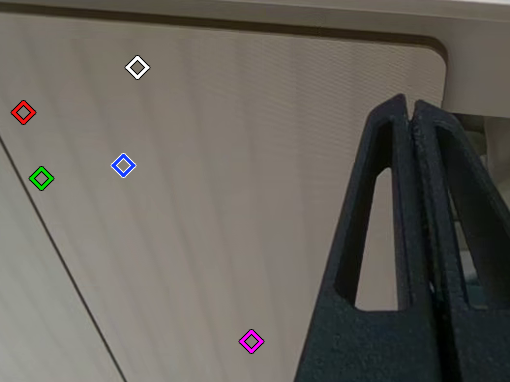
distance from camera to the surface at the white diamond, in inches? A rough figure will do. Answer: 20 inches
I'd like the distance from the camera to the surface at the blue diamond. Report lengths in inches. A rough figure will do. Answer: 24 inches
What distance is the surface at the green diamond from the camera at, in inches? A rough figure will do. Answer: 26 inches
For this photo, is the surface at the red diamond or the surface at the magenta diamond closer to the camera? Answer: The surface at the red diamond
